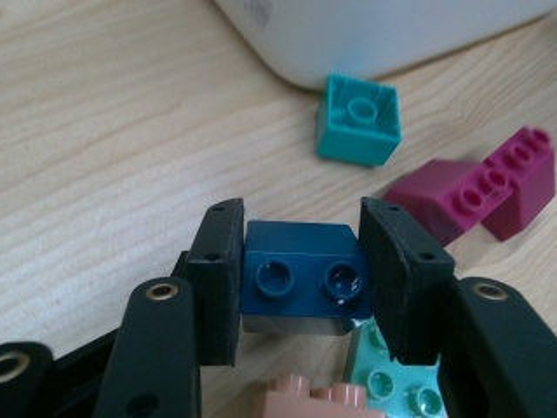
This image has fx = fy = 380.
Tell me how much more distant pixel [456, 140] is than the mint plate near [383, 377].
2.9 inches
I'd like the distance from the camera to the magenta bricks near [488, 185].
5.6 inches
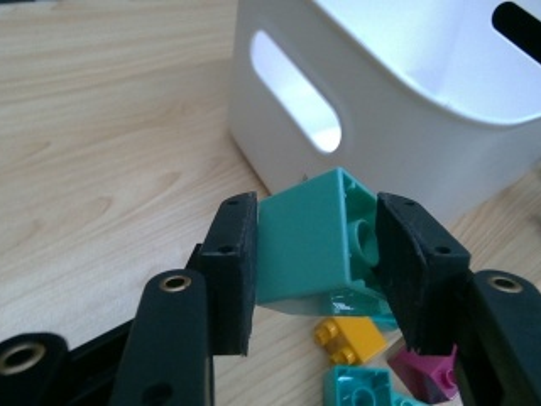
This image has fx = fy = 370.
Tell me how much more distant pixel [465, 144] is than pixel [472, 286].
2.8 inches
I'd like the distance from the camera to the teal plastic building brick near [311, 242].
3.6 inches
